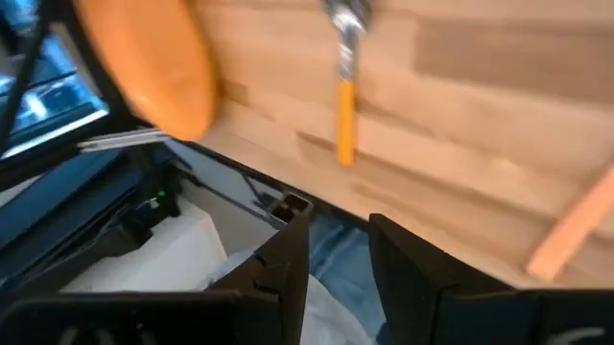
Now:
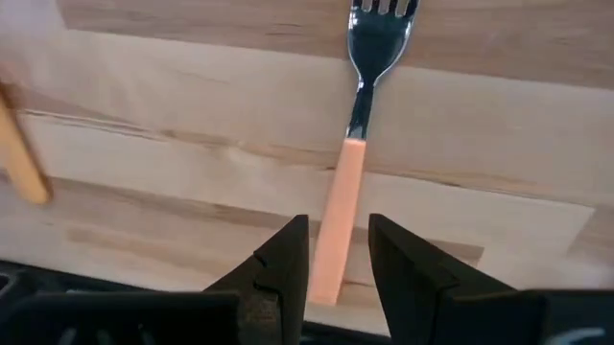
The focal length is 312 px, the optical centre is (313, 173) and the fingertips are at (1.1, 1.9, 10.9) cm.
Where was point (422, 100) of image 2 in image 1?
out of view
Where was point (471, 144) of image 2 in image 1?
out of view
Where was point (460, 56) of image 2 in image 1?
out of view
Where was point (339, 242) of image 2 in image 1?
[569, 237]
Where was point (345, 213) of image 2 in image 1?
[584, 218]
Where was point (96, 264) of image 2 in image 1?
[358, 206]
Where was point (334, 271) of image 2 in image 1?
[556, 256]
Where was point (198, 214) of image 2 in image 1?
[450, 191]
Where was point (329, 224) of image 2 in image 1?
[567, 225]
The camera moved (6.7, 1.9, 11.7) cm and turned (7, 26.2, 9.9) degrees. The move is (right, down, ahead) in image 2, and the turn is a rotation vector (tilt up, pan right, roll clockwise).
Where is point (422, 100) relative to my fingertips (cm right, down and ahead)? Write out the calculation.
Same point in image 1: out of view, so can't triangulate
Estimated depth ≈ 14.2 cm
Right of the camera = (x - centre x) × depth / focal length = (422 - 313) × 14.2 / 312 = 5.0 cm
Down from the camera = (y - centre y) × depth / focal length = (100 - 173) × 14.2 / 312 = -3.3 cm
From the fingertips = (right, down, depth) - fingertips = (5.0, -3.3, 14.2) - (1.1, 1.9, 10.9) = (3.9, -5.2, 3.3) cm
Would the fingertips close on that exact spot? no
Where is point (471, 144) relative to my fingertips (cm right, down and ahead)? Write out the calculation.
Same point in image 1: out of view, so can't triangulate
Estimated depth ≈ 14.9 cm
Right of the camera = (x - centre x) × depth / focal length = (471 - 313) × 14.9 / 312 = 7.5 cm
Down from the camera = (y - centre y) × depth / focal length = (144 - 173) × 14.9 / 312 = -1.4 cm
From the fingertips = (right, down, depth) - fingertips = (7.5, -1.4, 14.9) - (1.1, 1.9, 10.9) = (6.4, -3.3, 4.0) cm
Would the fingertips close on that exact spot? no
